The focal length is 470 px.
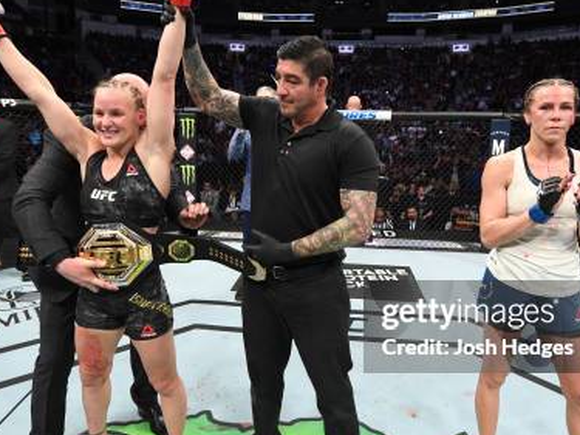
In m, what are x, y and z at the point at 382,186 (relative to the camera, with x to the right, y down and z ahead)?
(1.17, -0.39, 5.95)

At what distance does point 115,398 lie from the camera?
8.72 feet

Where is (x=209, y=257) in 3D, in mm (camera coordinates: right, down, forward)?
(-297, 148, 1706)

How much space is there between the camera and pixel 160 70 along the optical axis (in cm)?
168

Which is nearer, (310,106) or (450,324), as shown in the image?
(310,106)

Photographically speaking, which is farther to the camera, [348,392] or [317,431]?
[317,431]

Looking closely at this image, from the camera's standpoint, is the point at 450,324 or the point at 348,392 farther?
the point at 450,324

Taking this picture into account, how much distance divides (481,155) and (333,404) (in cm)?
994

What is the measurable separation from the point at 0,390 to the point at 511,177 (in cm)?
295

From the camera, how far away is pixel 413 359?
3210mm

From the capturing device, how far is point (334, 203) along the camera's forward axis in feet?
5.74

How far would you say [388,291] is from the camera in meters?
4.41

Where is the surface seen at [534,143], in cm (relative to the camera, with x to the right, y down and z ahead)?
(97, -29, 189)

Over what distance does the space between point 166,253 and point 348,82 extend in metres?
21.9

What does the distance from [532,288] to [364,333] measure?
6.28ft

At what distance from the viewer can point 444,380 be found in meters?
2.99

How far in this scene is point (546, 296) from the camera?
1.84 metres

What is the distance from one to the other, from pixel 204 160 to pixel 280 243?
9682 millimetres

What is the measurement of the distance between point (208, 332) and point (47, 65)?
18534 mm

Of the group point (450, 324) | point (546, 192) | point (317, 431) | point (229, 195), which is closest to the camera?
point (546, 192)

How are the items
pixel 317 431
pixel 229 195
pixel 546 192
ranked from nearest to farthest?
pixel 546 192 → pixel 317 431 → pixel 229 195

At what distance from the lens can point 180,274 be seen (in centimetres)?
465

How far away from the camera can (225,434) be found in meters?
2.39
